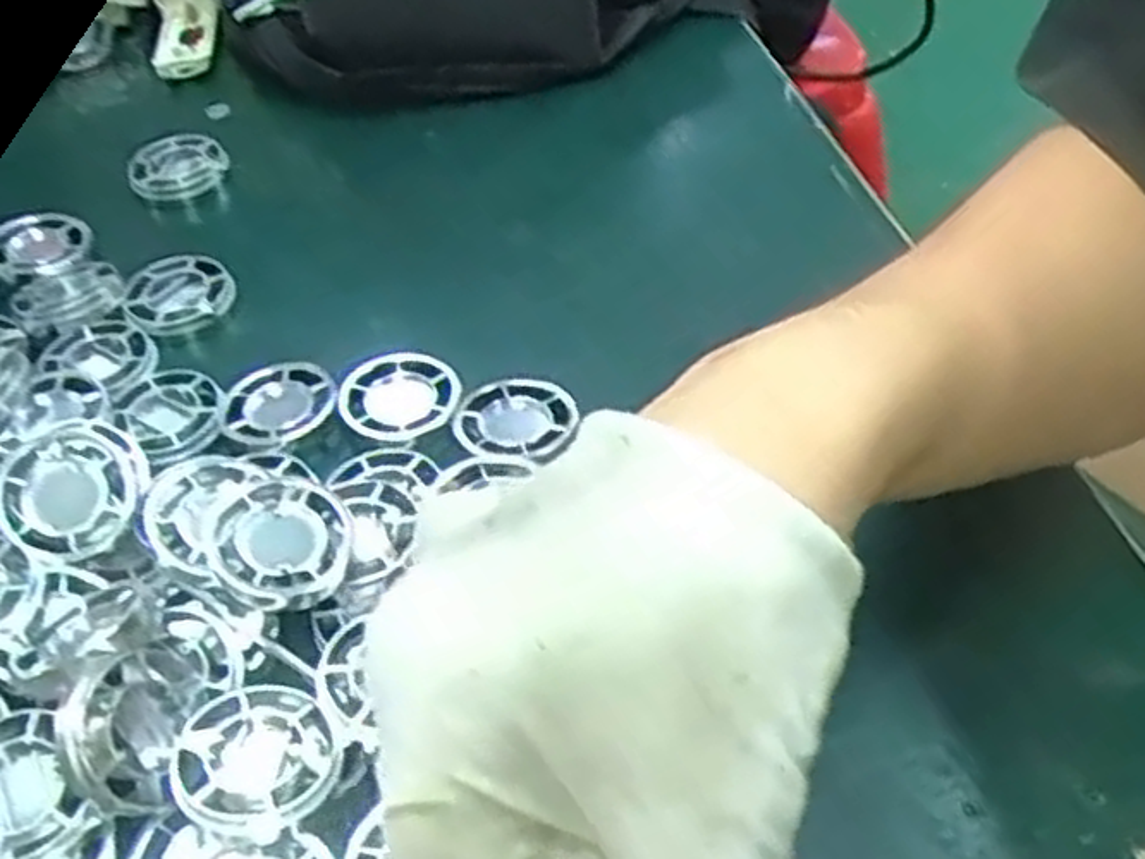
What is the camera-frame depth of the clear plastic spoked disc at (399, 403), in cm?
39.6
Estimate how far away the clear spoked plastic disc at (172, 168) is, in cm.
52.0
